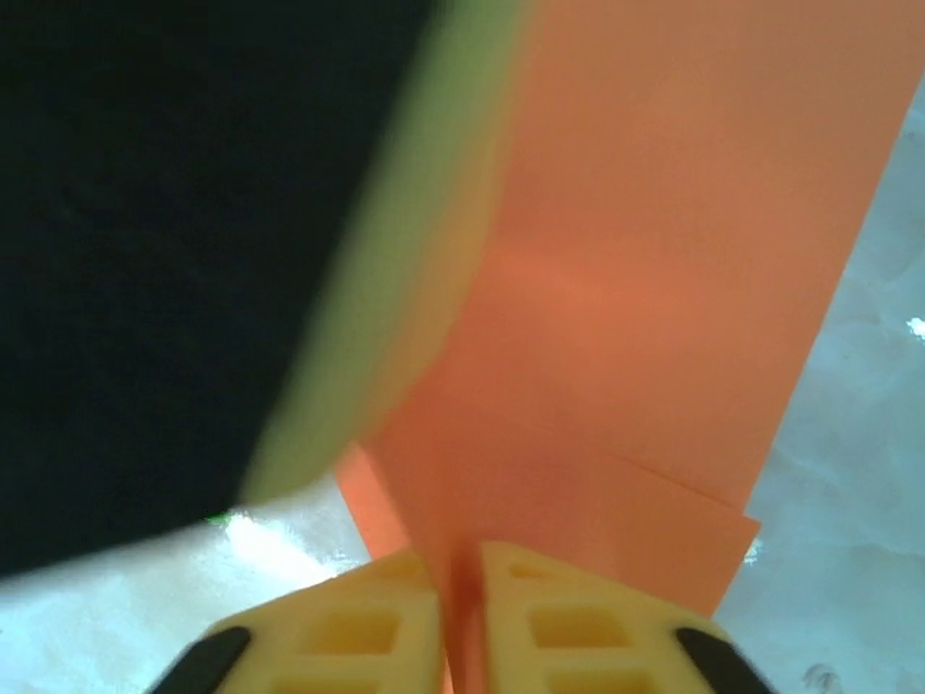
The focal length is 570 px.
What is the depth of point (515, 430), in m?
0.105
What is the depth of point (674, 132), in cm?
10.2
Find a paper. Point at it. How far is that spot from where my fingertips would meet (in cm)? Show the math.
Where the fingertips would meet: at (466, 567), depth ≈ 9.3 cm
Paper: at (651, 291), depth ≈ 10.3 cm
Forward = object depth - fingertip depth = 10.3 - 9.3 = 1.0 cm
Right of the fingertips ≈ 3.3 cm
Down from the fingertips ≈ -4.6 cm
Distance = √(forward² + right² + down²) = √(1.0² + 3.3² + (-4.6)²) = 5.7 cm
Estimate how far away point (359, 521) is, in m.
0.109
